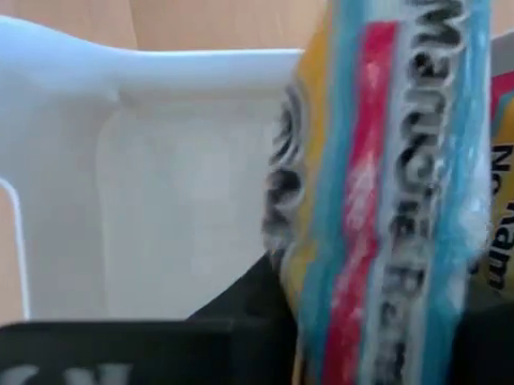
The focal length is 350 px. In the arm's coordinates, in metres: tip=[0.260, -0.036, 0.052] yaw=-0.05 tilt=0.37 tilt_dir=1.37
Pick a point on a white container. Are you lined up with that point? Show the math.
White container: pixel (116, 134)
Going straight down, the gripper lands at: (332, 252)
Offset right in the image ≈ -0.087 m
Offset up in the image ≈ 0.045 m
Image right, in the arm's axes = (cos(yaw), sin(yaw)) = (cos(-0.05), sin(-0.05)) = (0.999, -0.050)
Image up, in the arm's axes = (-sin(yaw), cos(yaw)) = (0.050, 0.999)
Move = offset right × image right + offset up × image up = -0.087 × (0.999, -0.050) + 0.045 × (0.050, 0.999) = (-0.085, 0.049) m
Goal = tip + move = (0.260, -0.036) + (-0.085, 0.049) = (0.175, 0.013) m
Length of the move = √((-0.085)² + 0.049²) = 0.098 m
Lined up (within 0.02 m)? 0.098 ≥ 0.02, so no
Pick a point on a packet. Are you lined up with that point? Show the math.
Packet: pixel (377, 218)
Going straight down, the gripper lands at: (332, 252)
Offset right in the image ≈ 0.000 m
Offset up in the image ≈ 0.014 m
Image right, in the arm's axes = (cos(yaw), sin(yaw)) = (cos(-0.05), sin(-0.05)) = (0.999, -0.050)
Image up, in the arm's axes = (-sin(yaw), cos(yaw)) = (0.050, 0.999)
Move = offset right × image right + offset up × image up = 0.000 × (0.999, -0.050) + 0.014 × (0.050, 0.999) = (0.001, 0.014) m
Goal = tip + move = (0.260, -0.036) + (0.001, 0.014) = (0.261, -0.022) m
Length of the move = √(0.001² + 0.014²) = 0.014 m
Lined up (within 0.02 m)? 0.014 < 0.02, so yes
